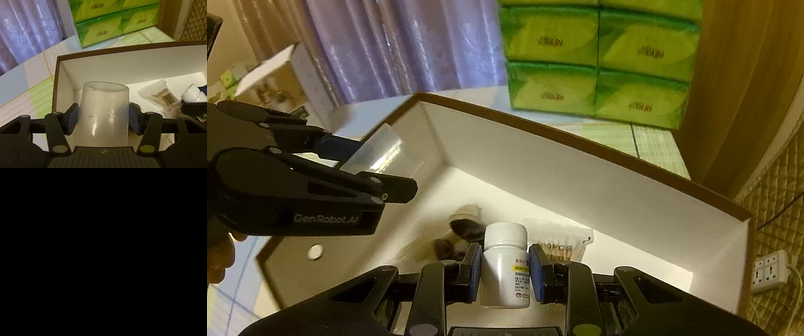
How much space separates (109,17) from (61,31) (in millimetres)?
1013

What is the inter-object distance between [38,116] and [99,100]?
0.794 feet

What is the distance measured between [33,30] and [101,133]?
125.2 cm

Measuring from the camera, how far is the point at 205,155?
5.1cm

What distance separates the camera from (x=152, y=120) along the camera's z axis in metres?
0.091

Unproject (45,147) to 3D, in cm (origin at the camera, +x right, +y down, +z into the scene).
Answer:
(-12.0, 13.4, 27.6)

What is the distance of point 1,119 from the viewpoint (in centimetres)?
31.1

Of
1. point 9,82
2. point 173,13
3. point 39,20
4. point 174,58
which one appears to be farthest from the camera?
point 39,20

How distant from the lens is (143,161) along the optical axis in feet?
0.182

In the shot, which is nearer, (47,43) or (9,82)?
(9,82)

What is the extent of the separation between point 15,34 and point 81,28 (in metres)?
0.991

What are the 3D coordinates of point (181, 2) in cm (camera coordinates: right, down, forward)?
(46.9, -48.3, 71.0)

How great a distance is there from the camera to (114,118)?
0.128 metres

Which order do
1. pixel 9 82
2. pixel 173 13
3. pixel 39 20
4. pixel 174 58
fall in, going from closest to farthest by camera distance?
pixel 174 58, pixel 9 82, pixel 173 13, pixel 39 20

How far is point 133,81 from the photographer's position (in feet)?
1.096

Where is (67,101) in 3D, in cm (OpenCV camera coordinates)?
(-6.7, 3.3, 27.2)

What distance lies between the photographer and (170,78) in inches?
13.28

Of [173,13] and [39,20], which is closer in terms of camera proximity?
[173,13]

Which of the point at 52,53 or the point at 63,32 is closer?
the point at 52,53

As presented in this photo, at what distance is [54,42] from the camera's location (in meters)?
1.301

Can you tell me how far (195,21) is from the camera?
0.647 metres

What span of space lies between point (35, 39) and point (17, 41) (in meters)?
0.170

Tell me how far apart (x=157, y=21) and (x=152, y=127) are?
1.464 feet
